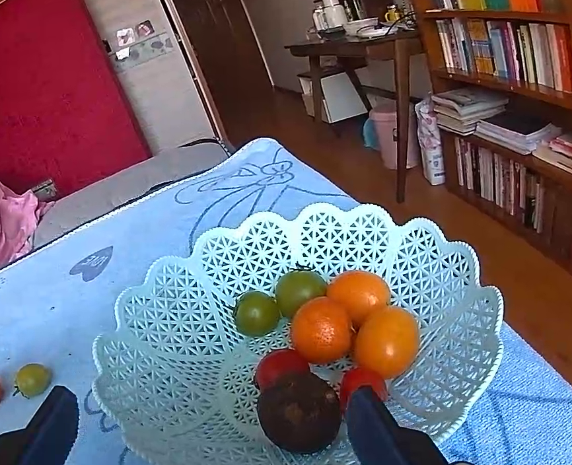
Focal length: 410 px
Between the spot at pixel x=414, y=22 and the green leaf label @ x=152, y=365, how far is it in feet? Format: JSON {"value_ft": null}
is the spot at pixel x=253, y=107 closer than 37 feet to the camera
Format: JSON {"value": true}
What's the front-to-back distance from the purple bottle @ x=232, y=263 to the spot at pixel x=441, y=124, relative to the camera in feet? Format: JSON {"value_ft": null}
Camera distance of the spot at pixel x=102, y=308 in feet? Format: JSON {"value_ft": 1.2}
the depth at the white lattice basket @ x=187, y=302 in feet? Format: JSON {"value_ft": 0.9}
depth from camera for the green tomato @ x=34, y=379
Measure in feet. Format: JSON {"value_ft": 0.9}
